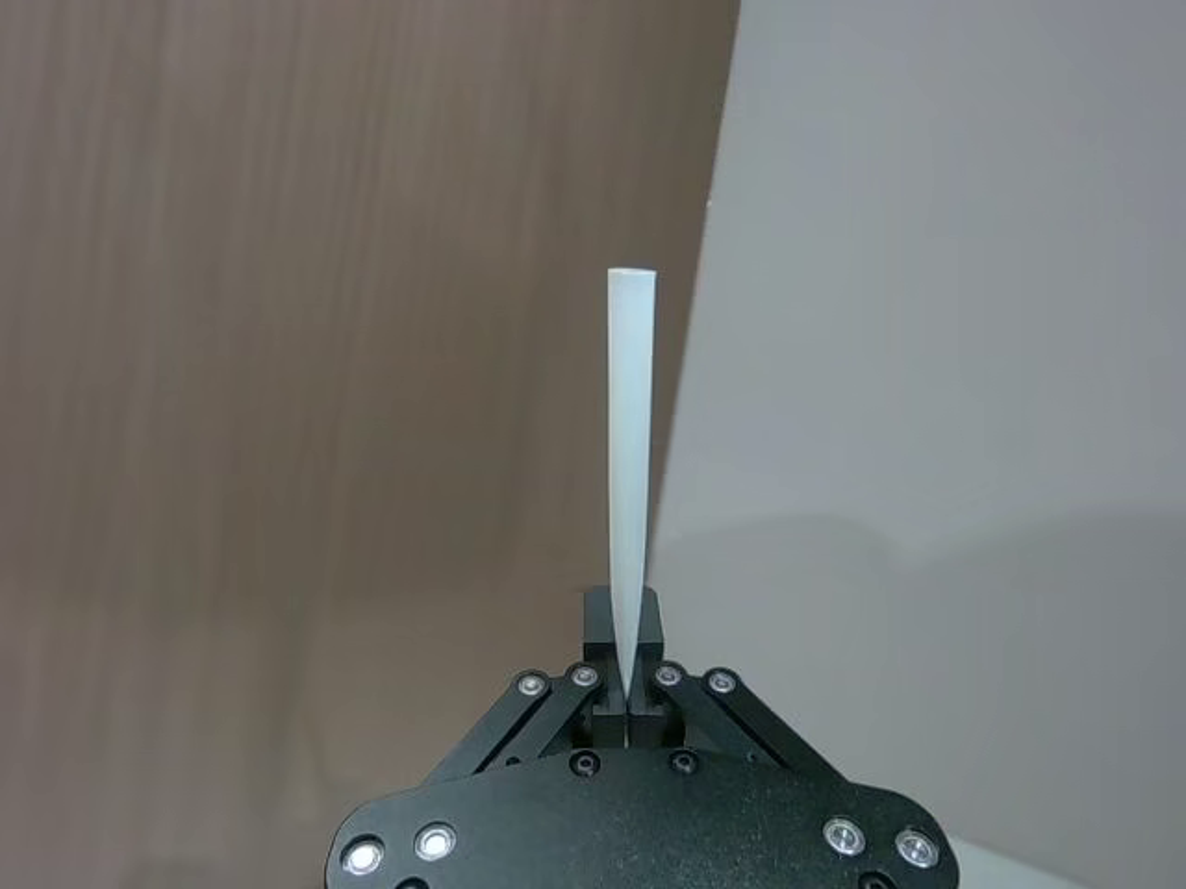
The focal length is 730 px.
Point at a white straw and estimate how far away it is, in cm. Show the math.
Location: (632, 286)
Edges: (631, 269), (631, 680)
Apparent size = 680 − 269 = 411 px
Actual size ≈ 8.7 cm
Depth = focal length × actual size / apparent size = 730 × 8.7 / 411 = 15.5 cm
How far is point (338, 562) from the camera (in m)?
0.44
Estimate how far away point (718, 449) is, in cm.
68.7
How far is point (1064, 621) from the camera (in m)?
0.49
